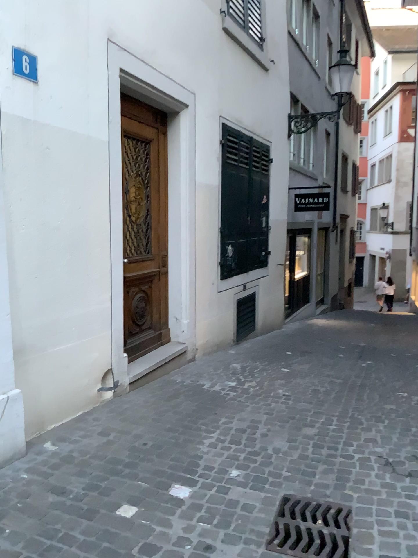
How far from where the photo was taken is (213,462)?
9.53 ft

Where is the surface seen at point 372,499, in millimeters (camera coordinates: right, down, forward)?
(889, 1225, 2523)

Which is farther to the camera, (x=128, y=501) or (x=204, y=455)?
(x=204, y=455)

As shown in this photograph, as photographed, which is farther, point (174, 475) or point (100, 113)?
point (100, 113)

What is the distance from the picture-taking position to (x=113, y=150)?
3.68 metres

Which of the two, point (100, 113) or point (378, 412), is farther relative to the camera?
point (378, 412)

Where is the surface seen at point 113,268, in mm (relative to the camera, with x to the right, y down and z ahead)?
(-768, -38, 3766)

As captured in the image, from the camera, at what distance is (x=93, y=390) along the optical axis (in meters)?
3.70

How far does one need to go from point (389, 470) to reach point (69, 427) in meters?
2.13

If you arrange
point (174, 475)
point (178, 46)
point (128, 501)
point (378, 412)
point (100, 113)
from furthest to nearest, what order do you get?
point (178, 46)
point (378, 412)
point (100, 113)
point (174, 475)
point (128, 501)

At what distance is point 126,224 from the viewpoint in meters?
4.39

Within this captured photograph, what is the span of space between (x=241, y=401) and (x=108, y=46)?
308 centimetres

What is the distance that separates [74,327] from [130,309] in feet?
3.68

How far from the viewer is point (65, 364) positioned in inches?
132

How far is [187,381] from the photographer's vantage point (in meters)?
4.55

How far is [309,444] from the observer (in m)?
3.20

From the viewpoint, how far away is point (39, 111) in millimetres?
2930

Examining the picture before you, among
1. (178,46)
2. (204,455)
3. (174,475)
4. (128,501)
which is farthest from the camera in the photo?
(178,46)

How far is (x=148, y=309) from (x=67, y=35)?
2.64m

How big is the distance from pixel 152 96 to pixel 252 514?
11.8 feet

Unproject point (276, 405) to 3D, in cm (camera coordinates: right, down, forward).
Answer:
(58, 113, 396)

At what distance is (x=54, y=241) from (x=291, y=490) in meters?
2.14

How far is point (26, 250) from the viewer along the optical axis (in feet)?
9.47
